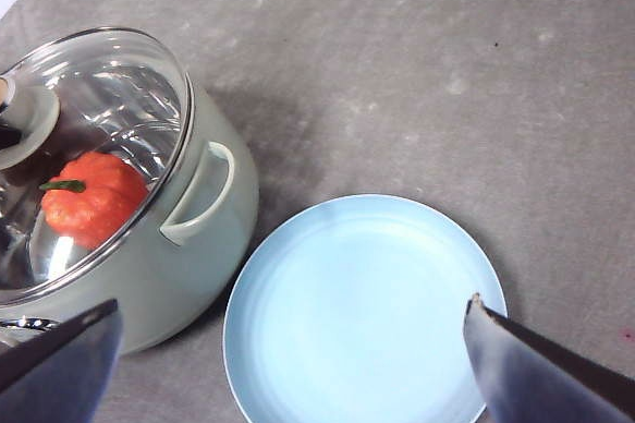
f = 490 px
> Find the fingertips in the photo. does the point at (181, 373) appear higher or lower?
lower
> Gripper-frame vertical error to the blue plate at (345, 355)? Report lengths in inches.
down: 5.8 inches
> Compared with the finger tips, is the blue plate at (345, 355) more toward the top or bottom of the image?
bottom
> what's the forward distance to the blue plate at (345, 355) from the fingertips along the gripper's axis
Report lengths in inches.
around 7.0 inches
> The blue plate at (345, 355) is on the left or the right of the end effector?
right
